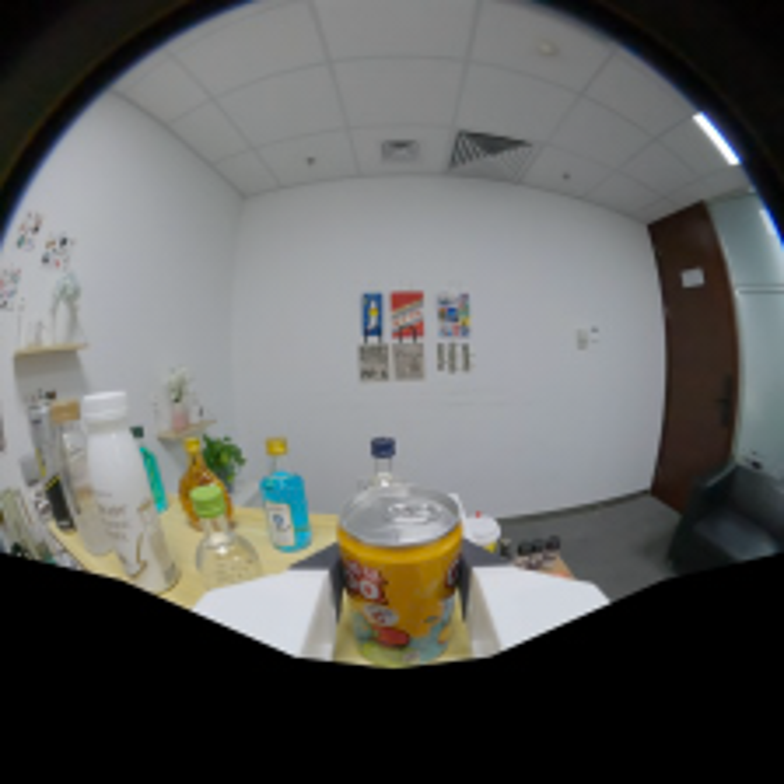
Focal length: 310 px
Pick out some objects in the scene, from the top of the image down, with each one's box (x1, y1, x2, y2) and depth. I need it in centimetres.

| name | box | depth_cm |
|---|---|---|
| colorful poster | [392, 290, 424, 340] | 188.6 |
| colorful poster | [438, 294, 469, 340] | 188.1 |
| colorful poster | [364, 294, 382, 343] | 188.7 |
| white vase | [172, 402, 189, 430] | 125.3 |
| teal bottle | [130, 427, 168, 511] | 25.4 |
| green potted plant | [203, 434, 245, 494] | 129.0 |
| blue liquid bottle | [259, 438, 312, 553] | 22.1 |
| clear bottle with blue cap | [368, 438, 399, 486] | 22.4 |
| clear bottle with green cap | [189, 486, 262, 592] | 12.2 |

